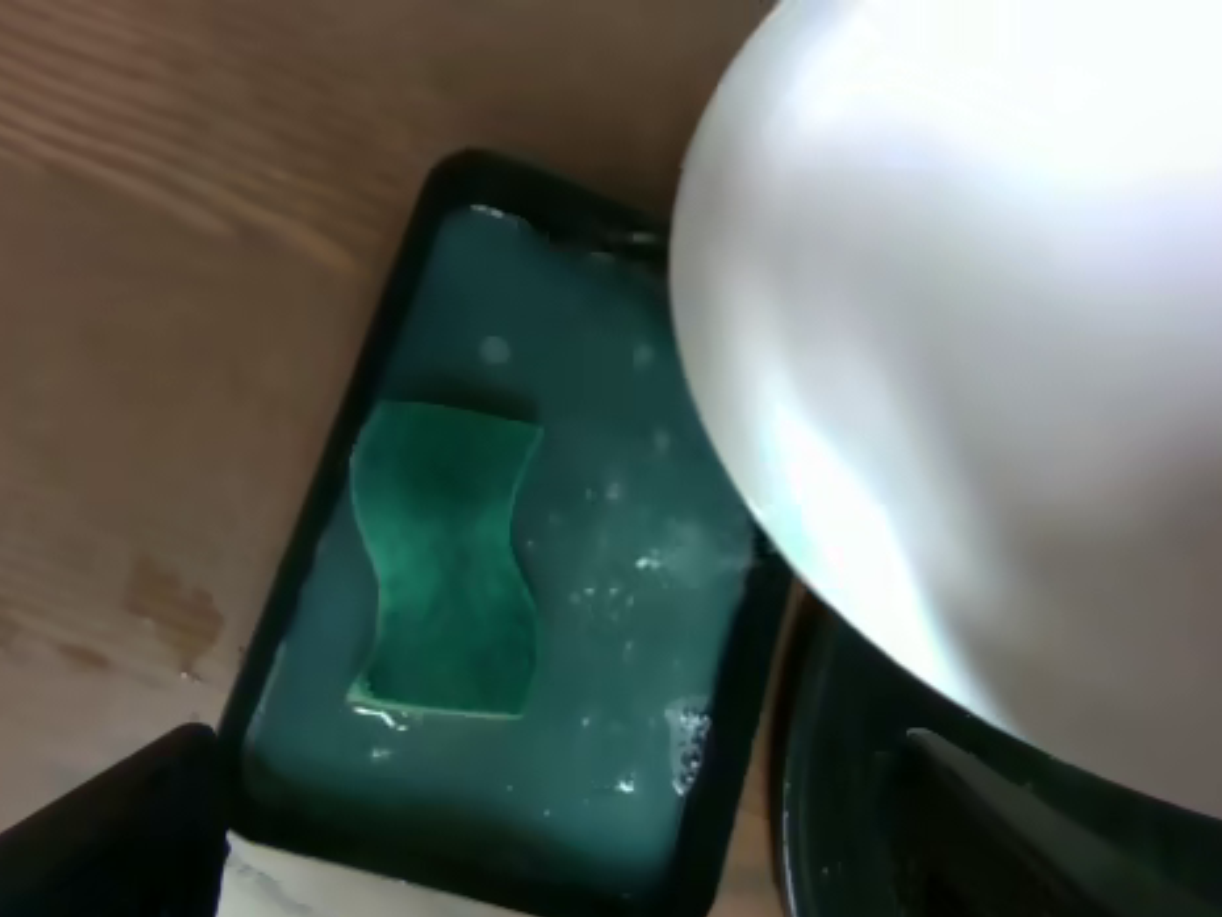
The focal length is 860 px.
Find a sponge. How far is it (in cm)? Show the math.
Location: (445, 558)
Opposite edges: (439, 709), (446, 404)
Apparent size = √((446 - 439)² + (709 - 404)²) = 305 px
True size ≈ 11.4 cm
Depth = focal length · true size / apparent size = 860 · 11.4 / 305 = 32.1 cm
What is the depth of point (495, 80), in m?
0.39
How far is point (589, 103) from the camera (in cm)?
39.4
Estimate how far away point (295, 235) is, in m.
0.36
